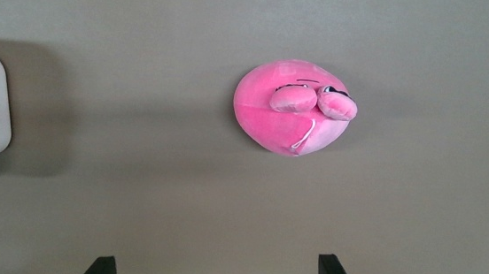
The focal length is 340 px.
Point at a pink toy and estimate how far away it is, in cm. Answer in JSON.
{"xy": [294, 107], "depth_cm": 43.0}
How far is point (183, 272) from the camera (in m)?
0.716
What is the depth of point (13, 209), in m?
0.695
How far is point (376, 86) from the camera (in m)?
0.612
